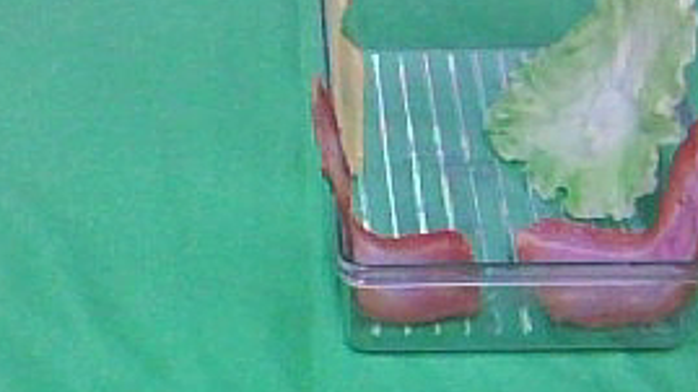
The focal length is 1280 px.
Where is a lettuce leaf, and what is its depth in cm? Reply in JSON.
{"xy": [585, 115], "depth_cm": 52.6}
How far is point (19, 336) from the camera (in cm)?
46.5
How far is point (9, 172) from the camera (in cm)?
51.9
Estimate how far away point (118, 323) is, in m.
0.468
